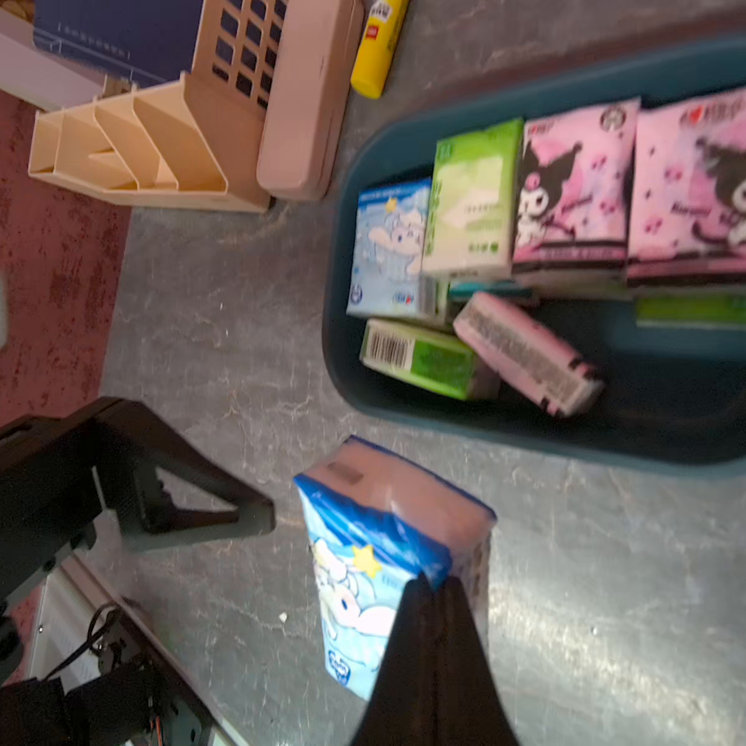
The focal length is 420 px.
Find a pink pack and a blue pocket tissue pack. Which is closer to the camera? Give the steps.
Pink pack: at (705, 216), depth: about 16.6 cm
Blue pocket tissue pack: at (390, 288), depth: about 24.4 cm
Comparison: 16.6 < 24.4
Closer to the camera: pink pack
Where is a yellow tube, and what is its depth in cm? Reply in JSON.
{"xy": [365, 60], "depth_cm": 31.9}
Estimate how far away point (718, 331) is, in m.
0.21
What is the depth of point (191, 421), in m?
0.44
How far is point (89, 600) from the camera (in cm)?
52.7
